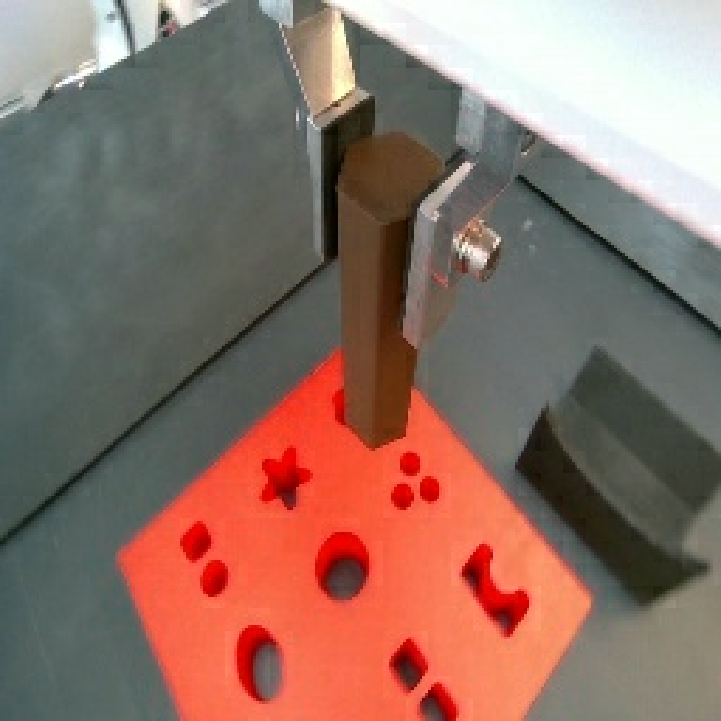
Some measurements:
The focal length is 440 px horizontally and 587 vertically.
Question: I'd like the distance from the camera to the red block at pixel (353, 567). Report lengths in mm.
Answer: about 340 mm

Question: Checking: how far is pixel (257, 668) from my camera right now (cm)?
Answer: about 30.9 cm

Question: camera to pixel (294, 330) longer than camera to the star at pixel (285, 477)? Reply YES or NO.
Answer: YES

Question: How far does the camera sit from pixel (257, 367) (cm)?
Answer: about 42.9 cm

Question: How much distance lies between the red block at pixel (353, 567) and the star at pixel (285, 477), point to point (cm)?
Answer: about 7.4 cm

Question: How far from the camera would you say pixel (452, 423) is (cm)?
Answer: about 39.5 cm

